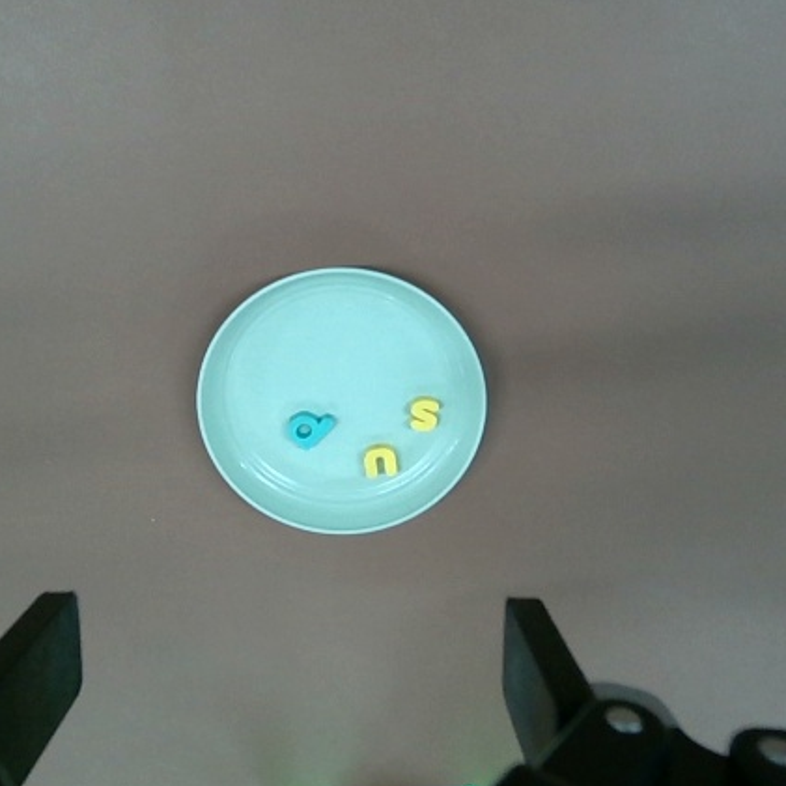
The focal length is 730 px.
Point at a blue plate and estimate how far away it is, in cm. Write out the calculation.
Location: (344, 385)
Opposite edges: (198, 400), (486, 400)
Apparent size = 486 - 198 = 288 px
True size ≈ 19.7 cm
Depth = focal length · true size / apparent size = 730 · 19.7 / 288 = 49.9 cm
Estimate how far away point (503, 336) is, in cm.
50.3
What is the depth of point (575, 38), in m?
0.440
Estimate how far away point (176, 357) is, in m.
0.512
